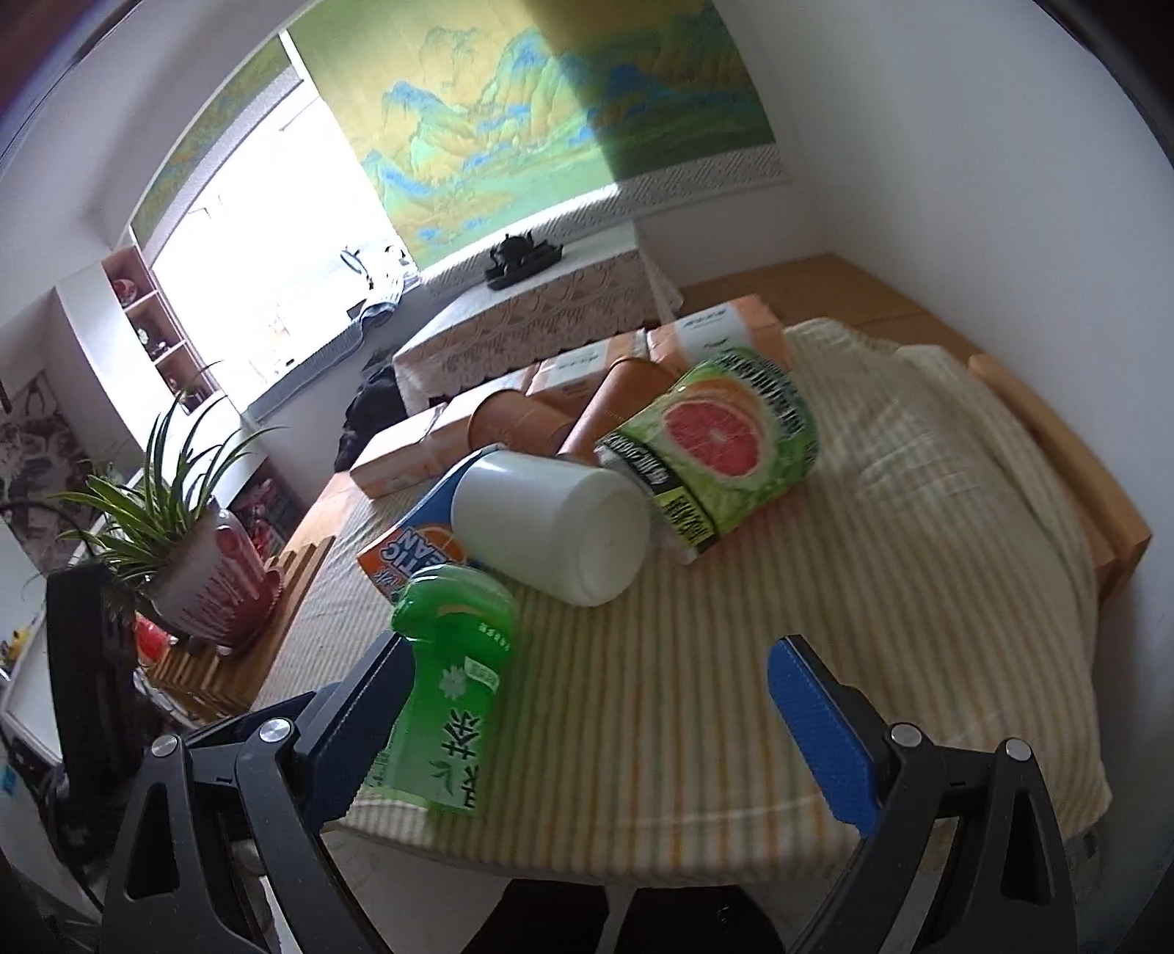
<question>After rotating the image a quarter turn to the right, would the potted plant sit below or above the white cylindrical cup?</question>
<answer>above</answer>
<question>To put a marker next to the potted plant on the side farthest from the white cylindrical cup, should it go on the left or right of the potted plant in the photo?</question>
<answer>left</answer>
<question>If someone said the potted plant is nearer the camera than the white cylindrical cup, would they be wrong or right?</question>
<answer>wrong</answer>
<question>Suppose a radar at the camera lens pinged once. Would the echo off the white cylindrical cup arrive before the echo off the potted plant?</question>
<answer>yes</answer>
